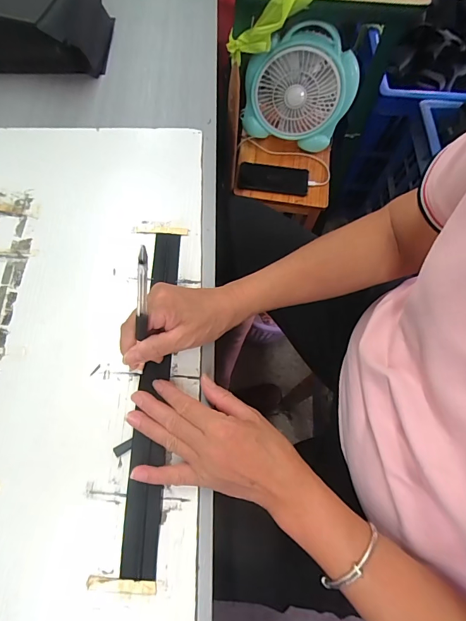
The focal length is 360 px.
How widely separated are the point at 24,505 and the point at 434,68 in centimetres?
138.8

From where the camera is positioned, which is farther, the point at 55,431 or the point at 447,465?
the point at 55,431

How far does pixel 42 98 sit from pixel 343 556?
679mm

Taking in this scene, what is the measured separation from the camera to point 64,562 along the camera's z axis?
300mm

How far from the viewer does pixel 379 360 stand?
1.184 feet

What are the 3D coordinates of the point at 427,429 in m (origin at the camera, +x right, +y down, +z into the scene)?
(0.143, 0.090, 0.295)

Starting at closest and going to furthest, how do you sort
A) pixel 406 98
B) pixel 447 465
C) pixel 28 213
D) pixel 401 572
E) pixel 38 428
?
pixel 447 465, pixel 401 572, pixel 38 428, pixel 28 213, pixel 406 98

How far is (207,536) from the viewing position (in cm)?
34.0

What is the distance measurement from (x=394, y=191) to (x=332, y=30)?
49.9cm

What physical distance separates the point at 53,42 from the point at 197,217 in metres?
0.332

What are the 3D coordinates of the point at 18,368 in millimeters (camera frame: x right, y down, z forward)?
(-229, 62, 359)

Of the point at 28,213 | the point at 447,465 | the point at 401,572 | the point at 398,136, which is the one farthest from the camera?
the point at 398,136

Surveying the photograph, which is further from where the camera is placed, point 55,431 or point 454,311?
point 55,431

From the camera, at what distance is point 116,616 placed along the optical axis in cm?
29.1

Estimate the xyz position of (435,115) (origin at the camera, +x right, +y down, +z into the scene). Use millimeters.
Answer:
(484, -477, 969)

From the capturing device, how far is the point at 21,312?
0.382 m

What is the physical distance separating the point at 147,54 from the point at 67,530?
65.2 cm

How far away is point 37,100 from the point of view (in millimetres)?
520

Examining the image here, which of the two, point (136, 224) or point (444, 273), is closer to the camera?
point (444, 273)

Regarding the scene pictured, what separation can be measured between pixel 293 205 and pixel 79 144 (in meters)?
0.539

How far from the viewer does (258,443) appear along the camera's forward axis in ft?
1.059

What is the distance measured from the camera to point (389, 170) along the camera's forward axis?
1136 millimetres

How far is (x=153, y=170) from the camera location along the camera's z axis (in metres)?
0.477
